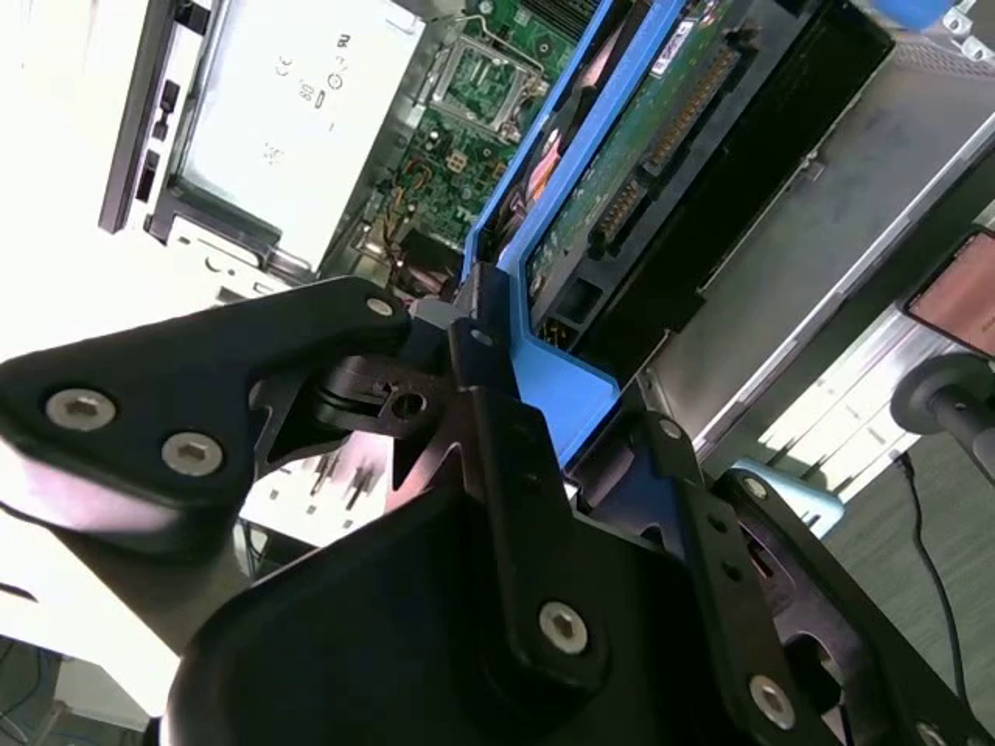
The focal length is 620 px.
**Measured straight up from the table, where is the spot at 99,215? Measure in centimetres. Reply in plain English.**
Relative to the table, the height of the spot at 99,215 is 17.0 centimeters.

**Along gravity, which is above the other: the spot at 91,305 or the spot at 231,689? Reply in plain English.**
The one that's higher is the spot at 231,689.

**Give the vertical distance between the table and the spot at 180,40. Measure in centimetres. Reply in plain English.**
Relative to the table, the height of the spot at 180,40 is 16.6 centimeters.

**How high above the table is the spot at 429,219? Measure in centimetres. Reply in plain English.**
The spot at 429,219 is 1.6 centimeters above the table.

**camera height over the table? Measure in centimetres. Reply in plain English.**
The camera is 45.3 centimeters above the table.

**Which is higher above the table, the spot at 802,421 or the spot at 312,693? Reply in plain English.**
The one that's higher is the spot at 312,693.

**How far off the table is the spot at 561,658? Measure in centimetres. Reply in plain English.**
Relative to the table, the height of the spot at 561,658 is 41.6 centimeters.

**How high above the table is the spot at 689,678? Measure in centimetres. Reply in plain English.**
The spot at 689,678 is 40.9 centimeters above the table.

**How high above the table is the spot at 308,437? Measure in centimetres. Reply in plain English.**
Measured up from the table, the spot at 308,437 is at 36.8 centimeters.

